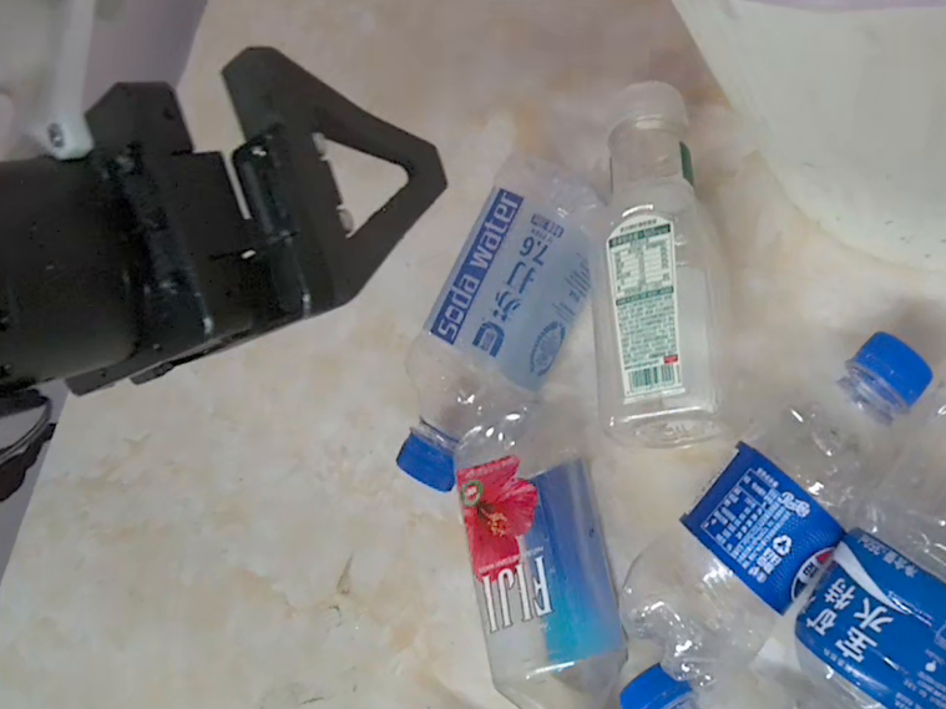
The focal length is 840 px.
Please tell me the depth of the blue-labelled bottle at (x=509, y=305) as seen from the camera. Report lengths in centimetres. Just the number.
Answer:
40.0
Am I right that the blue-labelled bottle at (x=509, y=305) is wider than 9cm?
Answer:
no
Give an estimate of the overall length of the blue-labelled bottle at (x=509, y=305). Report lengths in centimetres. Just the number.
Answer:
16.0
